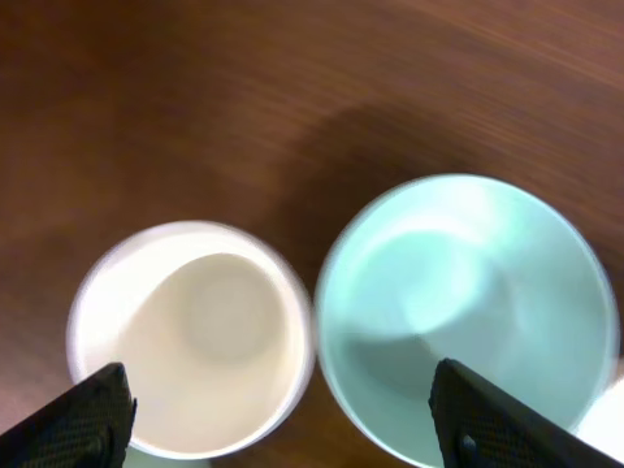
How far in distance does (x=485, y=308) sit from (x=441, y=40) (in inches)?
5.85

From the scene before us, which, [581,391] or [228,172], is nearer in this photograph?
[581,391]

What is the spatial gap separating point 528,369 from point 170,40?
0.252 meters

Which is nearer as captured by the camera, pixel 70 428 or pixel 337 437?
pixel 70 428

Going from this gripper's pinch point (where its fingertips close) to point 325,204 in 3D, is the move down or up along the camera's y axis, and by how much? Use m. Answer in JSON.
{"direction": "up", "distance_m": 0.050}

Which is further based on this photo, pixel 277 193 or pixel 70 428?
pixel 277 193

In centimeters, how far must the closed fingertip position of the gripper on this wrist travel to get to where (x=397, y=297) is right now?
13.7

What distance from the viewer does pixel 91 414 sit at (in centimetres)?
7.5

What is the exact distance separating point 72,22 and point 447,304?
264 mm

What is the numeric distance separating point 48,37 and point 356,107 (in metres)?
0.183

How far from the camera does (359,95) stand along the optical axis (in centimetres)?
23.5

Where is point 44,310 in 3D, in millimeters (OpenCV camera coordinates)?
(-143, 41, 217)

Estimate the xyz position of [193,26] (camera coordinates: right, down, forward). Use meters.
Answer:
(-0.068, -0.119, 0.237)

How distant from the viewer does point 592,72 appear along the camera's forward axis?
24.1 centimetres

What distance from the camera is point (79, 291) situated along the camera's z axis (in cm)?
21.8

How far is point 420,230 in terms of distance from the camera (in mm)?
225

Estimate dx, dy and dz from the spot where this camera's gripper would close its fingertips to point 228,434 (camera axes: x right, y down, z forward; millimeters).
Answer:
(-23, 37, 52)

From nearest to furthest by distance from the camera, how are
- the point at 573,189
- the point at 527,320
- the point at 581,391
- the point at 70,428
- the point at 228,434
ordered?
the point at 70,428 < the point at 228,434 < the point at 581,391 < the point at 527,320 < the point at 573,189

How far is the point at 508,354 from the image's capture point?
0.213 metres

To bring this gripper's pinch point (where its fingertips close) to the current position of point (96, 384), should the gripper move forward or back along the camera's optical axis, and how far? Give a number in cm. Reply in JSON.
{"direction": "back", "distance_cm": 1.7}

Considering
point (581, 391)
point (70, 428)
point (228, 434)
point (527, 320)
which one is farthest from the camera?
point (527, 320)

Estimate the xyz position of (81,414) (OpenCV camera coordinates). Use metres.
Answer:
(-0.041, 0.032, 0.071)

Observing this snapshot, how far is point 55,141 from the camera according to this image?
0.746 feet

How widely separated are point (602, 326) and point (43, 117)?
0.963ft

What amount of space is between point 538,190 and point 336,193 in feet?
0.355

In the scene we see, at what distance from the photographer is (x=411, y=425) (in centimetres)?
20.5

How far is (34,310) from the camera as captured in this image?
217 mm
